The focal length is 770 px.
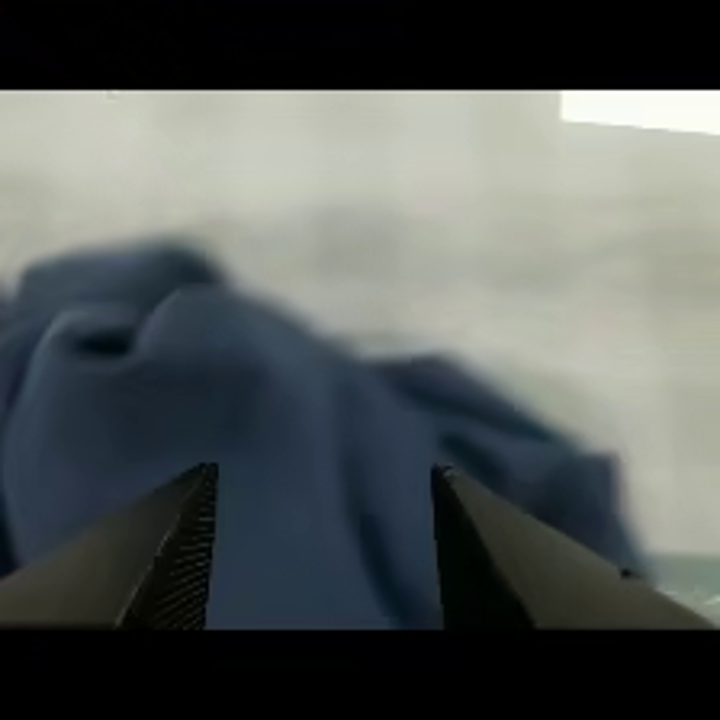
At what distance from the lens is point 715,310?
35.9cm

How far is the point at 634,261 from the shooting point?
1.190ft

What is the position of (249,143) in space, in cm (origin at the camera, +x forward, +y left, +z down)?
(36.2, 4.1, -10.8)

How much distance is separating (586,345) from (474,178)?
0.095 metres

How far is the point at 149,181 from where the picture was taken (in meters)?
0.353

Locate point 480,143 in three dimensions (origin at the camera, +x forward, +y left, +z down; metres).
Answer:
(0.373, -0.070, -0.111)

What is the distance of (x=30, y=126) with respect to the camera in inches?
14.01

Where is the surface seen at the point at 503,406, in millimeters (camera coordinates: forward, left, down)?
(333, -72, 15)

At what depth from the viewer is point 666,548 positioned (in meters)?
0.327

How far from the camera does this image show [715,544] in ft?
1.078

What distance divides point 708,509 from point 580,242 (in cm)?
13.2

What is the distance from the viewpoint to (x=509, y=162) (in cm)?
37.1

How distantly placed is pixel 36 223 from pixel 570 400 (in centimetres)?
25.0

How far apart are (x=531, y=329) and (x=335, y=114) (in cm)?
13.9

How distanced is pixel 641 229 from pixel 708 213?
37 mm

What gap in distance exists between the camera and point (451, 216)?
1.183 feet

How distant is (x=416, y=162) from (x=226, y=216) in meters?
0.094

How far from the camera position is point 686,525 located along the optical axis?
0.330 meters
